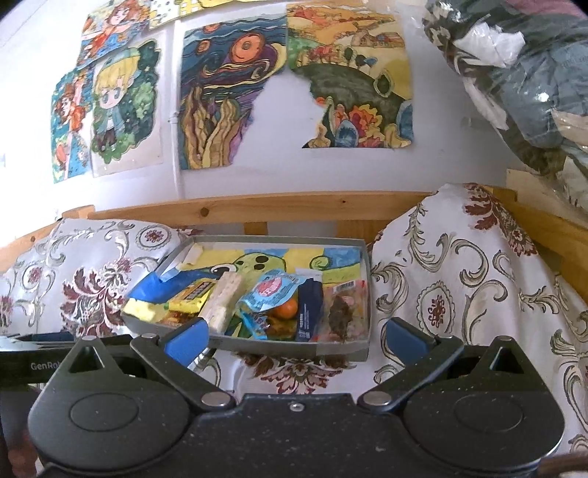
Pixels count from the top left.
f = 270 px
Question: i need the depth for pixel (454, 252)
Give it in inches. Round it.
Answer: 12in

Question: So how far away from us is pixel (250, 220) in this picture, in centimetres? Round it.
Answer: 55cm

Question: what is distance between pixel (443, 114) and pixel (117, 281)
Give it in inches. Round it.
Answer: 28in

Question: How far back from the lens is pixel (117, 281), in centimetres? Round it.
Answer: 39cm

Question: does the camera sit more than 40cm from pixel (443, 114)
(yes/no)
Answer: yes

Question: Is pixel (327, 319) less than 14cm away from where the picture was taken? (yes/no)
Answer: no

